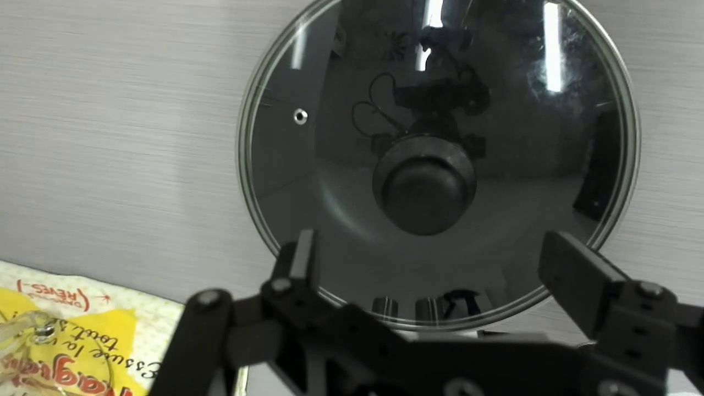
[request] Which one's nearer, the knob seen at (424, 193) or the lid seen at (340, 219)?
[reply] knob
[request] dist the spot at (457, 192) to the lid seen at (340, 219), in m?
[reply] 0.165
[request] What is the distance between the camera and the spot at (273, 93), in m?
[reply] 0.270
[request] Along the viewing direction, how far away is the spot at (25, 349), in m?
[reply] 0.520
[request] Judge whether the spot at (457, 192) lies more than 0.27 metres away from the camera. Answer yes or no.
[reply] No
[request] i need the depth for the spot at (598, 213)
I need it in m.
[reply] 0.260
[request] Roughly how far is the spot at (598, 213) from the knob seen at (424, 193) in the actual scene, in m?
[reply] 0.130
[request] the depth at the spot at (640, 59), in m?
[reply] 0.312
